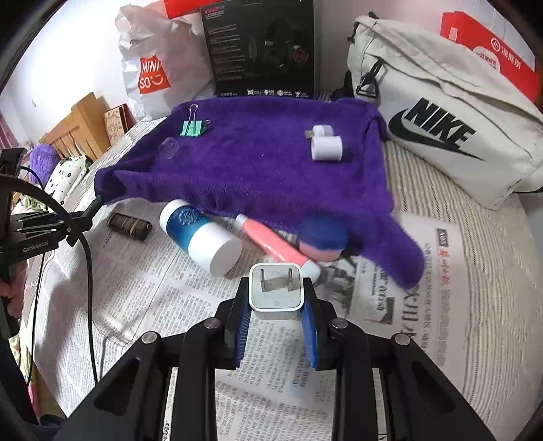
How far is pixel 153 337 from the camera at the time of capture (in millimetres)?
61

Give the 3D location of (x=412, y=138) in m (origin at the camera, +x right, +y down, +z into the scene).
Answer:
(0.186, -0.125, 0.220)

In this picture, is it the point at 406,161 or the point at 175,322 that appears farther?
the point at 406,161

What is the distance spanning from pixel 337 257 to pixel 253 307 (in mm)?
92

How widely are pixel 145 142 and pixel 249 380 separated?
334 mm

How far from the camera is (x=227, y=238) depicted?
0.148m

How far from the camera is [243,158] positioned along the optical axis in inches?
9.55

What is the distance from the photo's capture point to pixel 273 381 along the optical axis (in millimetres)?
113

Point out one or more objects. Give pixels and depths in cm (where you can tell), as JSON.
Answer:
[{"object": "white Nike bag", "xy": [441, 122]}, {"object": "blue-lidded jar", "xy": [323, 237], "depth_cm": 14.1}, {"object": "black cable", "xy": [88, 257]}, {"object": "striped bed", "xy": [491, 271]}, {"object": "blue-white bottle", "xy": [200, 237], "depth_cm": 14.6}, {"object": "white plug adapter", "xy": [276, 288], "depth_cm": 9.7}]

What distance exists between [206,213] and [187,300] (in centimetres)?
8.9

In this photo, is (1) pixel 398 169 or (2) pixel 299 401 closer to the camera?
(2) pixel 299 401

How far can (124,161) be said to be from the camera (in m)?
0.231

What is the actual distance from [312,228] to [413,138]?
0.216 metres

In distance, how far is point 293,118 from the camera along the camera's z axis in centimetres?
28.3

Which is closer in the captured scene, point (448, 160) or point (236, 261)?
point (236, 261)

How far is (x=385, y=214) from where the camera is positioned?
13.8 centimetres

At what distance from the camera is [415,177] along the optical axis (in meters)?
0.217

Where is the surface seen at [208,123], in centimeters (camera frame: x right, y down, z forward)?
(-11.7, -18.3, 30.9)
